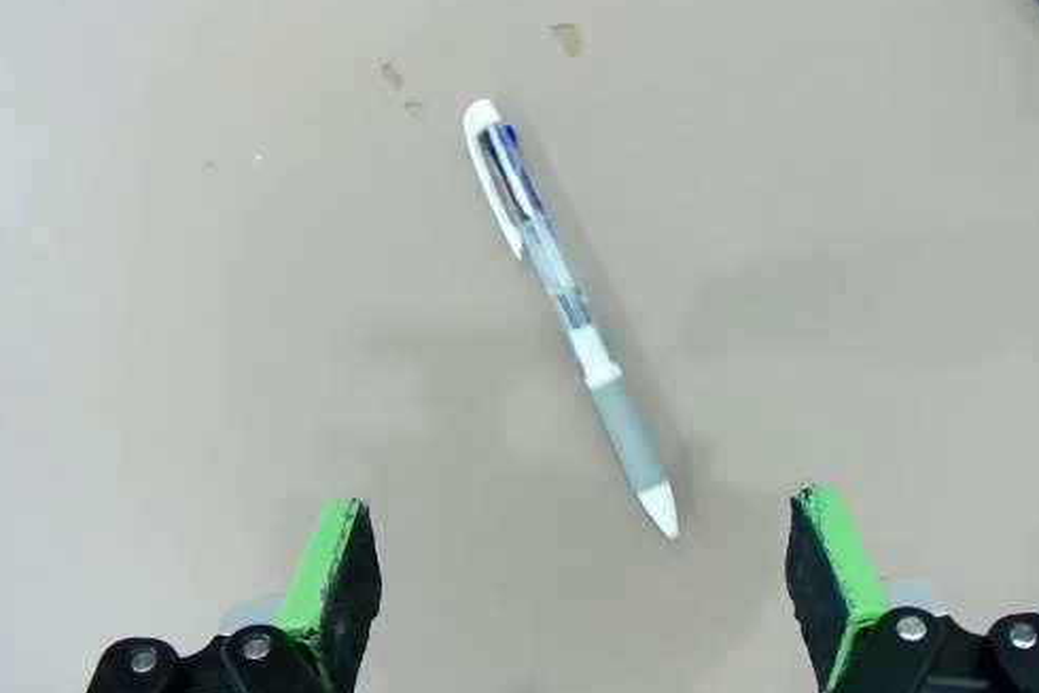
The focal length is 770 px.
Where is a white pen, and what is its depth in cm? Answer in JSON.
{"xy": [567, 297], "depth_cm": 22.8}
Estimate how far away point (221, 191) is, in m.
0.24
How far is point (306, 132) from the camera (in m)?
0.24
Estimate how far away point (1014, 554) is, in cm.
21.4
